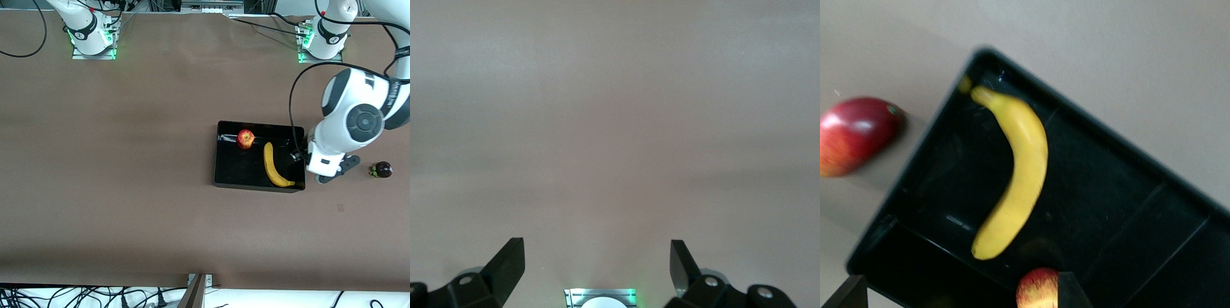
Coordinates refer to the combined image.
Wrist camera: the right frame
Looking down the gripper's axis, the fingertips are behind the banana at (1016,167) by 16.4 cm.
Looking down the gripper's axis, the fingertips are behind the red-yellow mango at (848,133) by 15.2 cm.
To point right at the red-yellow mango at (848,133), I need to shift 12.1 cm left and 7.3 cm up.
The up/down offset of the banana at (1016,167) from the tool axis, in the tool frame, is 3.9 cm up.
